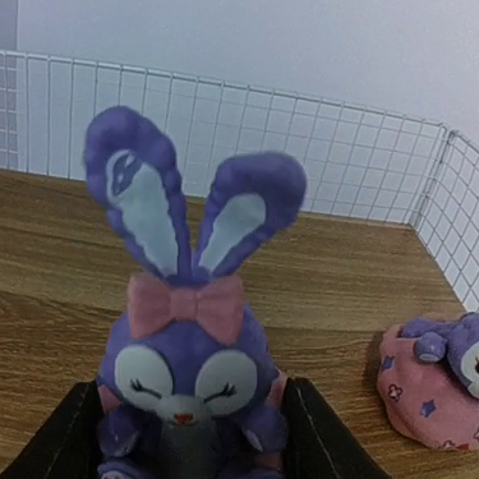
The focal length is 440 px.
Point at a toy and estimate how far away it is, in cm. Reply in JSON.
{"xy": [448, 380], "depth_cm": 11.4}
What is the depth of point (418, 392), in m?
0.116
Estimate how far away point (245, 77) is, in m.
0.510
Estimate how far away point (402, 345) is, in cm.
13.6
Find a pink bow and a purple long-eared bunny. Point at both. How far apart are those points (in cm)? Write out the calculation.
Pink bow: at (156, 305), depth ≈ 7.9 cm
Purple long-eared bunny: at (187, 376), depth ≈ 7.7 cm
Gap in the image plane ≈ 1.5 cm
Depth gap = 7.9 - 7.7 = 0.2 cm
Straight-line distance = √(gap in the image plane² + depth gap²) = √(1.5² + 0.2²) = 1.5 cm
